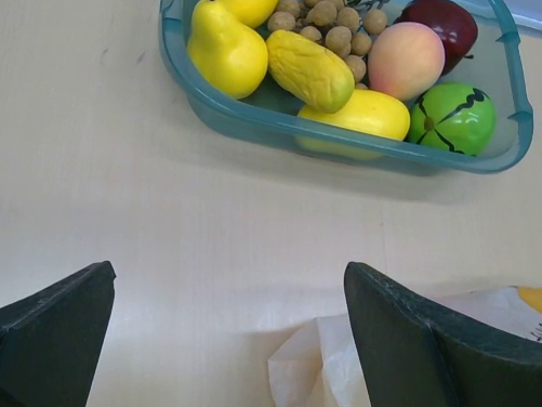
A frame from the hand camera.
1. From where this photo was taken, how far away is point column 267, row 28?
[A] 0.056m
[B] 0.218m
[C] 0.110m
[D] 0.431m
[D]
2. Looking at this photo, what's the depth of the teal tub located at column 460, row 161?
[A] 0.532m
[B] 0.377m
[B]
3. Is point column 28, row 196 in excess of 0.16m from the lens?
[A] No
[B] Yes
[B]
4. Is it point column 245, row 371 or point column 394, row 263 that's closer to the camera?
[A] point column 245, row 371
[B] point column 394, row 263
[A]
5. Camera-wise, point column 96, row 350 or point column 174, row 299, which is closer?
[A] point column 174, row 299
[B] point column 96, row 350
[B]
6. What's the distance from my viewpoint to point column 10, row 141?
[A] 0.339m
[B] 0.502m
[A]
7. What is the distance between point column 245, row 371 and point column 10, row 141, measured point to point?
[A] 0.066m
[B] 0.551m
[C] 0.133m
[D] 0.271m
[D]
